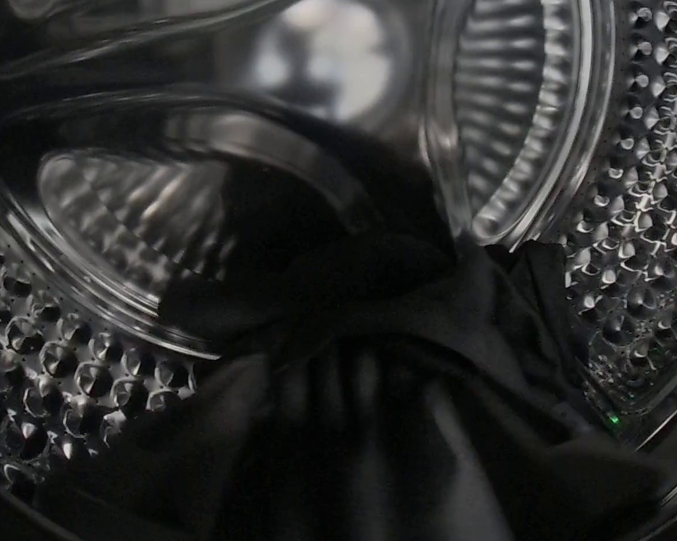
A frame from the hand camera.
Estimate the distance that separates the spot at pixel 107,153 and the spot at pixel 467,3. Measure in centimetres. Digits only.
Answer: 24.0
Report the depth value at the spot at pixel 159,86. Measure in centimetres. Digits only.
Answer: 12.5
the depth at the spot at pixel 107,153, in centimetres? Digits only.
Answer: 15.1
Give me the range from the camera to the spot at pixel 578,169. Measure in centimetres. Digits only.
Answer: 22.5
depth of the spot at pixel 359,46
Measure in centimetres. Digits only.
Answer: 12.6
